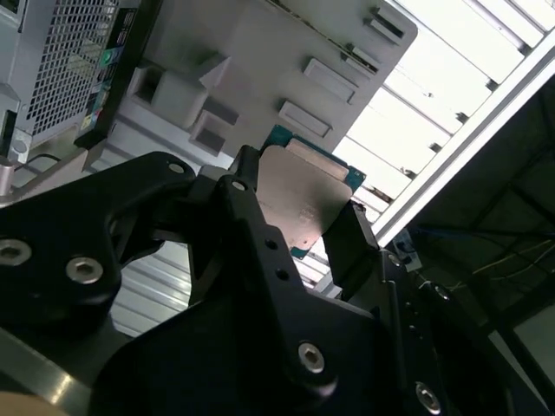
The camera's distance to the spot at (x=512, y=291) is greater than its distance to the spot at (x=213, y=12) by 1212 mm.
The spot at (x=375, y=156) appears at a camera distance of 388 mm.
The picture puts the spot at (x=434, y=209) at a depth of 1331 mm.
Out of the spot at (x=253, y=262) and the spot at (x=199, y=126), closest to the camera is the spot at (x=253, y=262).
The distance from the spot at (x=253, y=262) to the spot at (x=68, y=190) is 45 mm.
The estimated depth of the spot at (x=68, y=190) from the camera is 77 mm.
